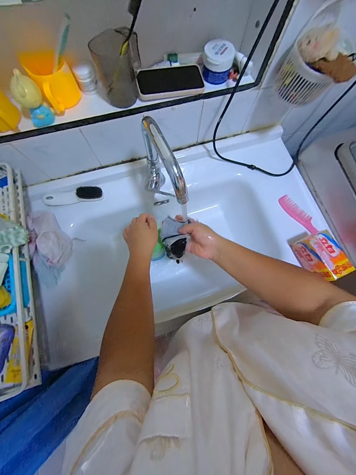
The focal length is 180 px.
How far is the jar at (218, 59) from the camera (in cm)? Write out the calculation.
Edges: (218, 39), (218, 84)
True size parallel to the image plane ≈ 10.4 cm
Size in the image = 84 − 39 = 45 px
Distance from the camera = focal length × true size / size in the image = 180 × 10.4 / 45 = 41.6 cm
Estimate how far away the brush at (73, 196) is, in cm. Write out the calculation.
Edges: (42, 200), (103, 191)
True size parallel to the image plane ≈ 18.1 cm
Size in the image = √((103 − 42)² + (200 − 191)²) = 62 px
Distance from the camera = focal length × true size / size in the image = 180 × 18.1 / 62 = 52.5 cm
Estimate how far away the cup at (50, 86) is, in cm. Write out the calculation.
Edges: (30, 51), (71, 108)
True size parallel to the image plane ≈ 14.5 cm
Size in the image = √((71 − 30)² + (108 − 51)²) = 70 px
Distance from the camera = focal length × true size / size in the image = 180 × 14.5 / 70 = 37.3 cm
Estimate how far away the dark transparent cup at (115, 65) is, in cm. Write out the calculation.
Edges: (110, 28), (122, 108)
True size parallel to the image plane ≈ 16.5 cm
Size in the image = √((122 − 110)² + (108 − 28)²) = 81 px
Distance from the camera = focal length × true size / size in the image = 180 × 16.5 / 81 = 36.7 cm
